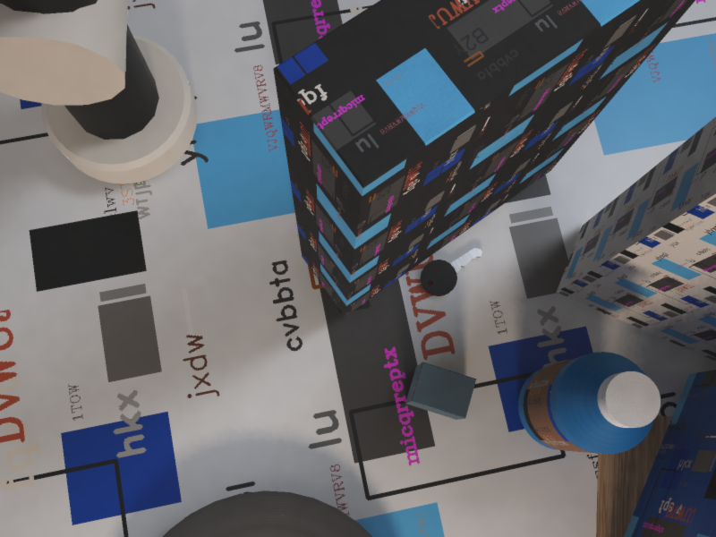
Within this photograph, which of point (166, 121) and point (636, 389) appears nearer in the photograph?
point (636, 389)

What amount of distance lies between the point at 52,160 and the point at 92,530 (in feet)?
0.874

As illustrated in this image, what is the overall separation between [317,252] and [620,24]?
23.2 centimetres

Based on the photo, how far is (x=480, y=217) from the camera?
55.3 cm

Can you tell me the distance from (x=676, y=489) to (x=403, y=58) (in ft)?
1.164

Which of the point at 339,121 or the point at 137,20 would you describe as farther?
the point at 137,20

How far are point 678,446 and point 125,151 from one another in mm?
428

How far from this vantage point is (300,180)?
0.362 m

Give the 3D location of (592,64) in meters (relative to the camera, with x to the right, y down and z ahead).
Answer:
(0.101, -0.088, 0.329)

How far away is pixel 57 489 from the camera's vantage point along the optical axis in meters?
0.519

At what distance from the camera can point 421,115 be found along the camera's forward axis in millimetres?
267

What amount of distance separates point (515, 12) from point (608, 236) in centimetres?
23.8

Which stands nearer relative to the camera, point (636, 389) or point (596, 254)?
point (636, 389)

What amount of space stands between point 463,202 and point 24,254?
32.4 cm

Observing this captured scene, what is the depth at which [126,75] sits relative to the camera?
0.473m

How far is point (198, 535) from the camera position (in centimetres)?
50.1

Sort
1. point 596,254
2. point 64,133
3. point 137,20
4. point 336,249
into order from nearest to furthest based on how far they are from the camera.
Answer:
point 336,249 < point 596,254 < point 64,133 < point 137,20

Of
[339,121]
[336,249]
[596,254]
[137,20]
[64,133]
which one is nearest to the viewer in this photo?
[339,121]

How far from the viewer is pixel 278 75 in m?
0.269

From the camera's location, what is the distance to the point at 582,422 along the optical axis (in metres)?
0.436

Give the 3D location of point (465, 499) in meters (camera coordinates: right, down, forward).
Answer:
(0.075, 0.160, 0.527)

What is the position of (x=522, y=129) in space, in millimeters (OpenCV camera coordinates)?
(76, -65, 355)

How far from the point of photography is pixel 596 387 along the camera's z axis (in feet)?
1.407
